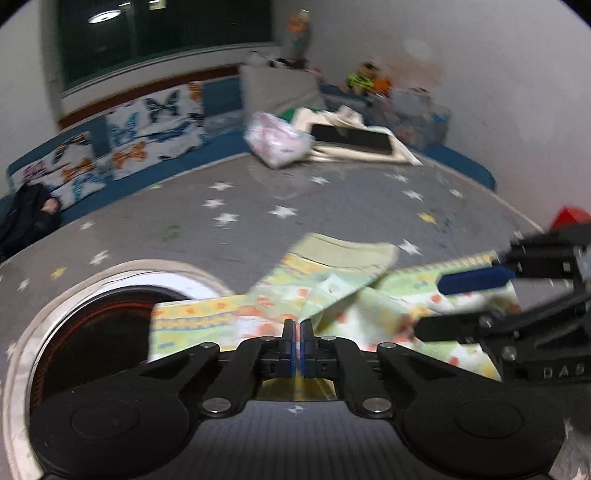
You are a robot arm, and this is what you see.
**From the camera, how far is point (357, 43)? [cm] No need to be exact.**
148

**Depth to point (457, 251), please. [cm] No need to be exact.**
28

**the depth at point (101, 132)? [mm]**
1173

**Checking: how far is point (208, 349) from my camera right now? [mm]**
92

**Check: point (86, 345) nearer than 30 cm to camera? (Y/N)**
Y

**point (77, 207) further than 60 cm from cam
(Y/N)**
Y

